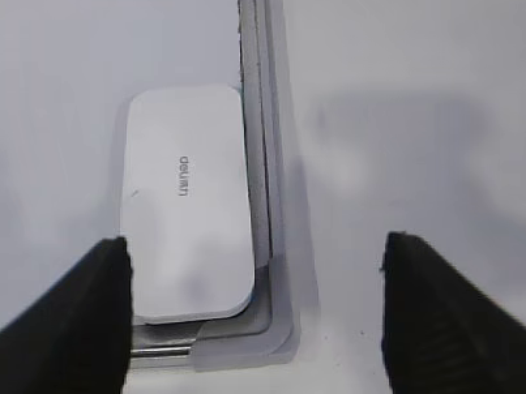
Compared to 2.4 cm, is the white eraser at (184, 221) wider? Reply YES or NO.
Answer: YES.
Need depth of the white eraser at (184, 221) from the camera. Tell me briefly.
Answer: The white eraser at (184, 221) lies at roughly 30.0 cm from the camera.
